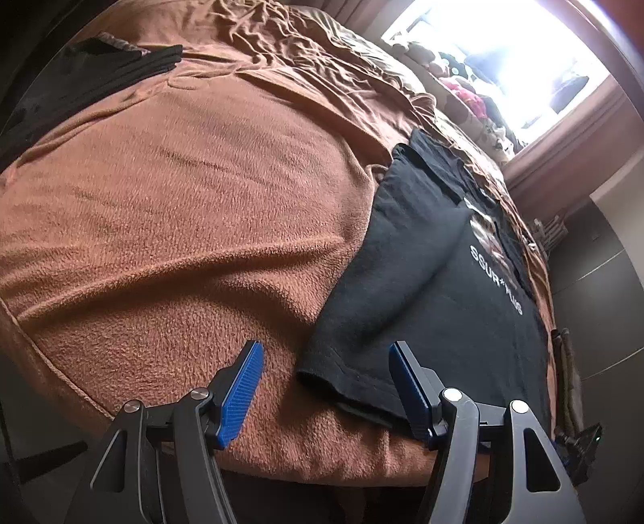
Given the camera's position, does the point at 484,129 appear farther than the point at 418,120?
Yes

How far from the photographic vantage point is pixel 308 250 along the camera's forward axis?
15.4 centimetres

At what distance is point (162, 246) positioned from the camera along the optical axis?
0.366 ft

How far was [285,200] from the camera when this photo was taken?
177 mm

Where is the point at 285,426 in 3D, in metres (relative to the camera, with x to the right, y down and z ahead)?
(-0.018, 0.071, 0.103)

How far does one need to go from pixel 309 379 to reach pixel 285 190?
138mm

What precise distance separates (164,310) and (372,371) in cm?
11.7

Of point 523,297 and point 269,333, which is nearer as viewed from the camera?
point 269,333

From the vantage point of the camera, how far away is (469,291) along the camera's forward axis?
26.8 centimetres

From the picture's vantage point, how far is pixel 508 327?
30.6 centimetres

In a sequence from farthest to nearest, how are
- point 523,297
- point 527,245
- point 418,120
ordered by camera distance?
point 527,245, point 418,120, point 523,297

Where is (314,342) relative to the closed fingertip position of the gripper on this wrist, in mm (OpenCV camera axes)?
(-5, -2, -6)

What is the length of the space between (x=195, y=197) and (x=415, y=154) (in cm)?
40.2

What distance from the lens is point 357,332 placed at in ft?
0.46

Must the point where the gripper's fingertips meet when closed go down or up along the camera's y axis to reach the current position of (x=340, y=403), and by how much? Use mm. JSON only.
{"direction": "down", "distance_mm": 31}

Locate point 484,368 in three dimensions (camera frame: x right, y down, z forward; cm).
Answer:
(17.8, 9.8, 21.9)

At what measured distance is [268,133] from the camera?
0.692 feet

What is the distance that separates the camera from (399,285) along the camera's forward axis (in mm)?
184

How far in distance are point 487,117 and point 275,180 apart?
1.90m

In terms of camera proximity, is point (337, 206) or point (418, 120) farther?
point (418, 120)

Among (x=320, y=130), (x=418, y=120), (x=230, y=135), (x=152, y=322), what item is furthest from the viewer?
(x=418, y=120)

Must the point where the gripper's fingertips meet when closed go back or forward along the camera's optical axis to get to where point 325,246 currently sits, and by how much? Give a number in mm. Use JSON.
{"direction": "forward", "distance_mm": 37}

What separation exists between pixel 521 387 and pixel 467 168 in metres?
0.60

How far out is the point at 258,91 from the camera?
0.824 feet

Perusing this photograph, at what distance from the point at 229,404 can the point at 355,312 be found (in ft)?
0.31

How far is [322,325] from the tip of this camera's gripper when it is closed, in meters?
0.01

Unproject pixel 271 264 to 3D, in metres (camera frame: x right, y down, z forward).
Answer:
(-0.029, -0.008, 0.136)
